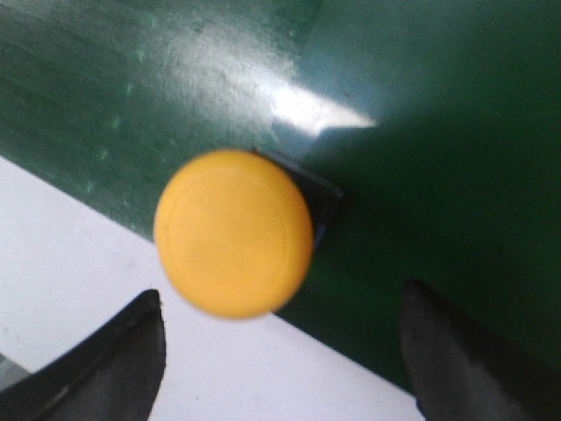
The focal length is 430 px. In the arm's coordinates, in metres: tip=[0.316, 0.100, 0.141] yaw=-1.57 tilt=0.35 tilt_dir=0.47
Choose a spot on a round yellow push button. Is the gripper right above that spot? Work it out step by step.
Round yellow push button: pixel (234, 232)
Spot straight below the gripper: (310, 272)
Error right in the picture: about -0.013 m
Error up in the picture: about 0.024 m
Picture right, in the arm's axes = (cos(yaw), sin(yaw)) = (cos(-1.57), sin(-1.57)) = (0.001, -1.000)
Picture up, in the arm's axes = (-sin(yaw), cos(yaw)) = (1.000, 0.001)
Move = error right * picture right + error up * picture up = -0.013 * (0.001, -1.000) + 0.024 * (1.000, 0.001) = (0.024, 0.013) m
Goal = tip + move = (0.316, 0.100) + (0.024, 0.013) = (0.340, 0.113) m
Length of the move = sqrt(0.024^2 + 0.013^2) = 0.027 m
Lined up (within 0.02 m)? 0.027 >= 0.02, so no
